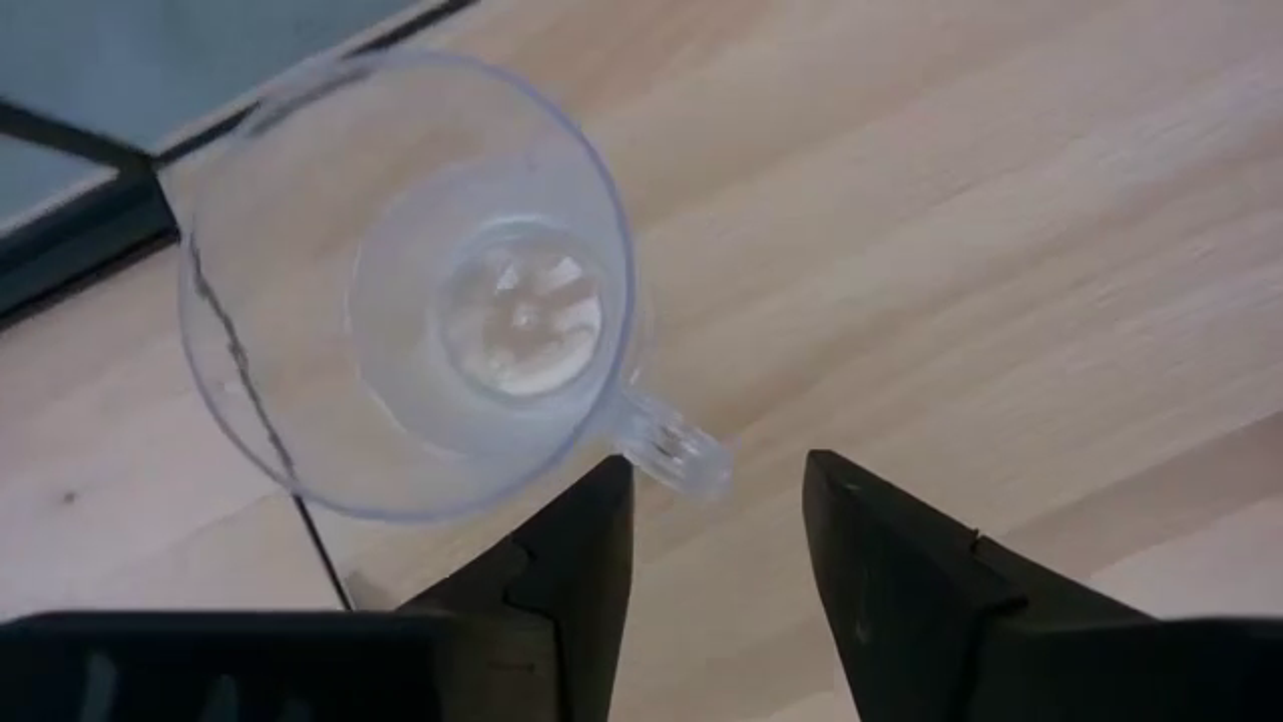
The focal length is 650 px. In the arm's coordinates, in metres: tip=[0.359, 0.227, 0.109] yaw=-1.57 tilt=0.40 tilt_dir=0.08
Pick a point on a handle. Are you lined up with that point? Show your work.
Handle: at (674, 452)
Where the gripper would land: (692, 451)
Error right in the image ≈ -0.005 m
Error up in the image ≈ -0.001 m
Image right, in the arm's axes = (cos(yaw), sin(yaw)) = (cos(-1.57), sin(-1.57)) = (0.001, -1.000)
Image up, in the arm's axes = (-sin(yaw), cos(yaw)) = (1.000, 0.001)
Move = error right * image right + error up * image up = -0.005 * (0.001, -1.000) + (-0.001) * (1.000, 0.001) = (-0.001, 0.005) m
Goal = tip + move = (0.359, 0.227) + (-0.001, 0.005) = (0.358, 0.232) m
Distance to move = sqrt((-0.001)^2 + 0.005^2) = 0.005 m
Lined up (within 0.02 m)? 0.005 < 0.02, so yes
